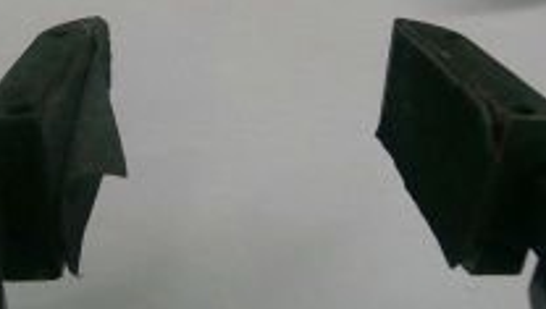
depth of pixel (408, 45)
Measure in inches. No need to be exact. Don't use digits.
Four inches.
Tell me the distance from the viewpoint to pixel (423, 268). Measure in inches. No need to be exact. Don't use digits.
Seven inches.
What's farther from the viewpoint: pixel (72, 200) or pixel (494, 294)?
Pixel (494, 294).
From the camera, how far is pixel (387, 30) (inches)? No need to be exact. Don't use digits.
Ten inches.
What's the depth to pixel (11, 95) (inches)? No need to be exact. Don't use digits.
Three inches.
